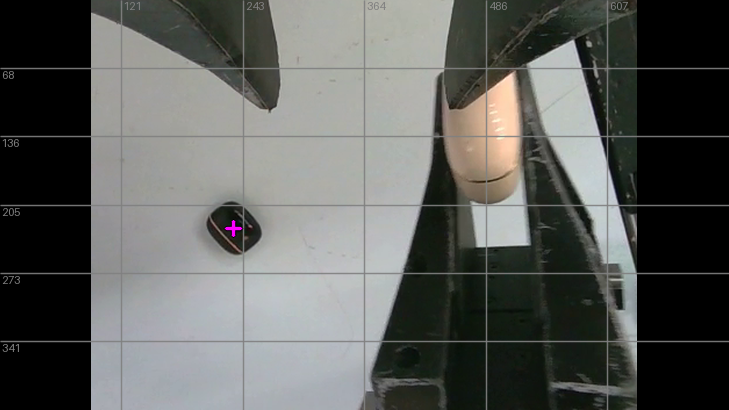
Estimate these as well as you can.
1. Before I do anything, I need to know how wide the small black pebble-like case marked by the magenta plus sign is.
53 millimetres.
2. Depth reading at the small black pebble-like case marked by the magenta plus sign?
505 millimetres.
